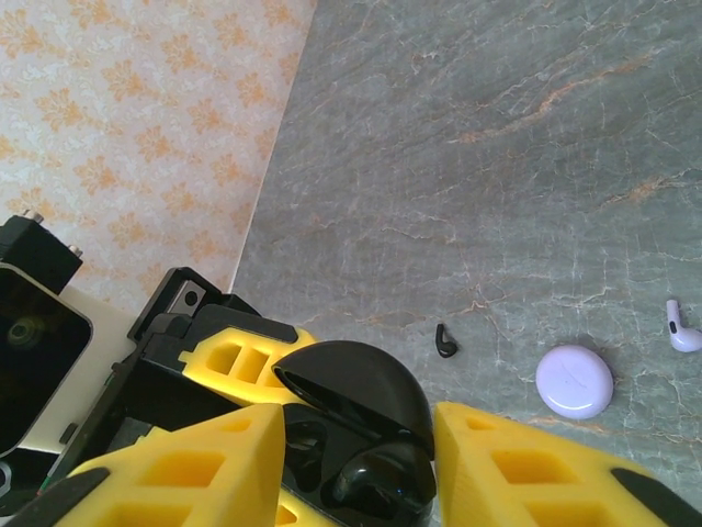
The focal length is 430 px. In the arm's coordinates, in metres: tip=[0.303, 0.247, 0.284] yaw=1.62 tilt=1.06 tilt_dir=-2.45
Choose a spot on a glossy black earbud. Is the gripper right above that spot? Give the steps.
Glossy black earbud: pixel (383, 483)
Going straight down, the gripper lands at: (374, 420)
Offset right in the picture ~ 0.002 m
Offset up in the picture ~ -0.013 m
Picture right, in the arm's axes = (cos(yaw), sin(yaw)) = (cos(1.62), sin(1.62)) = (-0.049, 0.999)
Picture up, in the arm's axes = (-sin(yaw), cos(yaw)) = (-0.999, -0.049)
Move = offset right * picture right + offset up * picture up = 0.002 * (-0.049, 0.999) + (-0.013) * (-0.999, -0.049) = (0.013, 0.003) m
New position = tip + move = (0.303, 0.247) + (0.013, 0.003) = (0.316, 0.250) m
Length of the move = sqrt(0.013**2 + 0.003**2) = 0.013 m
Lined up (within 0.02 m)? 0.013 < 0.02, so yes
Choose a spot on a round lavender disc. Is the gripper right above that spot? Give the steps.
Round lavender disc: pixel (574, 381)
Going straight down, the gripper lands at: (374, 420)
Offset right in the picture ~ -0.046 m (measured in the arm's xy plane; from this camera angle, the point appears right of the landing spot)
Offset up in the picture ~ 0.017 m
Picture right, in the arm's axes = (cos(yaw), sin(yaw)) = (cos(1.62), sin(1.62)) = (-0.049, 0.999)
Picture up, in the arm's axes = (-sin(yaw), cos(yaw)) = (-0.999, -0.049)
Move = offset right * picture right + offset up * picture up = -0.046 * (-0.049, 0.999) + 0.017 * (-0.999, -0.049) = (-0.015, -0.047) m
New position = tip + move = (0.303, 0.247) + (-0.015, -0.047) = (0.288, 0.200) m
Length of the move = sqrt((-0.015)**2 + (-0.047)**2) = 0.049 m
Lined up (within 0.02 m)? 0.049 >= 0.02, so no
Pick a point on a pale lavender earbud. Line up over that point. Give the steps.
Pale lavender earbud: pixel (679, 328)
Going straight down, the gripper lands at: (374, 420)
Offset right in the picture ~ 0.017 m
Offset up in the picture ~ 0.046 m
Picture right, in the arm's axes = (cos(yaw), sin(yaw)) = (cos(1.62), sin(1.62)) = (-0.049, 0.999)
Picture up, in the arm's axes = (-sin(yaw), cos(yaw)) = (-0.999, -0.049)
Move = offset right * picture right + offset up * picture up = 0.017 * (-0.049, 0.999) + 0.046 * (-0.999, -0.049) = (-0.047, 0.015) m
New position = tip + move = (0.303, 0.247) + (-0.047, 0.015) = (0.256, 0.262) m
Length of the move = sqrt((-0.047)**2 + 0.015**2) = 0.049 m
Lined up before moving (within 0.02 m)? 0.049 >= 0.02, so no
